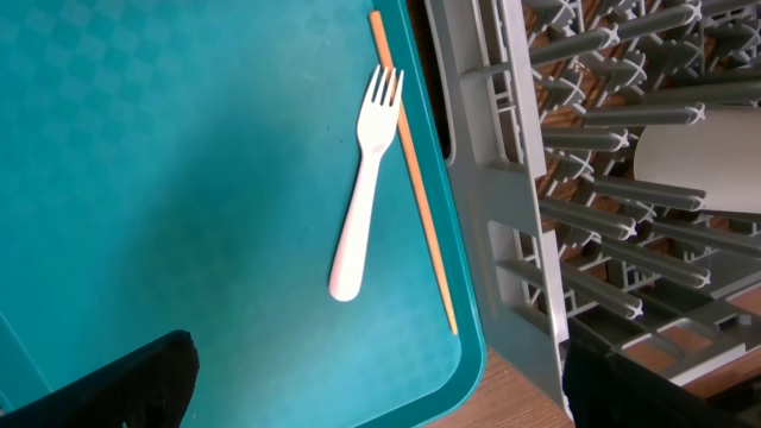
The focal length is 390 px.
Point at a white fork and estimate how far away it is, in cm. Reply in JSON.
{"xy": [378, 114], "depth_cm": 25.3}
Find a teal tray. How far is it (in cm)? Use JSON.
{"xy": [181, 101], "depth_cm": 22.9}
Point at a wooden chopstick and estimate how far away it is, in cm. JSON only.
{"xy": [376, 21], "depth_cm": 24.2}
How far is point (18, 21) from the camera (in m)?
0.20
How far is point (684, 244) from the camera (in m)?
0.32
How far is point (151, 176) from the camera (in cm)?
23.4
